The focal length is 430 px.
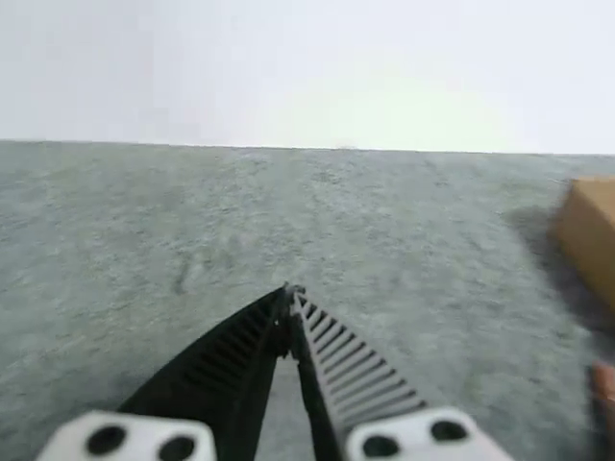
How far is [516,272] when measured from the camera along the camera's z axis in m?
0.308

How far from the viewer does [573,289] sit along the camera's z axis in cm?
29.6

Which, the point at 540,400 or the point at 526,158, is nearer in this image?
the point at 540,400

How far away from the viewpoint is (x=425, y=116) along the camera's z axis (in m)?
0.439

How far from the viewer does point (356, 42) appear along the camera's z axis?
1.305 ft

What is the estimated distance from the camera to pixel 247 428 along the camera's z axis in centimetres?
9.0

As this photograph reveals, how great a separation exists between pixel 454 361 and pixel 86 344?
21.0 centimetres

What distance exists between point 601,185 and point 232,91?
324mm

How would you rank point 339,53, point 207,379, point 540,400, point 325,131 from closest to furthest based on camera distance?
point 207,379
point 540,400
point 339,53
point 325,131

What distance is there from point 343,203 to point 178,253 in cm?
14.5

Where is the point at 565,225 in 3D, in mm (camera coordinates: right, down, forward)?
(187, -5, 315)

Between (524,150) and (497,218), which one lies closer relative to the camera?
(497,218)

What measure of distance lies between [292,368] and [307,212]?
0.157 meters

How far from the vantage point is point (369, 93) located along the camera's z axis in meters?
0.426

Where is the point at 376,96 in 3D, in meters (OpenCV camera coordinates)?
(0.067, -0.133, 0.427)

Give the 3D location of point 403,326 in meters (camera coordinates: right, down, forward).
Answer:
(0.058, 0.058, 0.265)

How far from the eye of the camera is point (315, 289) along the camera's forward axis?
288 mm

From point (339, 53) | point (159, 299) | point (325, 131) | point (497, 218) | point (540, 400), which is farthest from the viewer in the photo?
point (325, 131)

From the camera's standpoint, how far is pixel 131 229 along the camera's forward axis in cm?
34.0

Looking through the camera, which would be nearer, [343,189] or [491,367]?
[491,367]

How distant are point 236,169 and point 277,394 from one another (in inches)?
9.74

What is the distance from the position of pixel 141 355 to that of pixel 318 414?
7.28 inches

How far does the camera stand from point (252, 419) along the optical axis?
9.4 cm
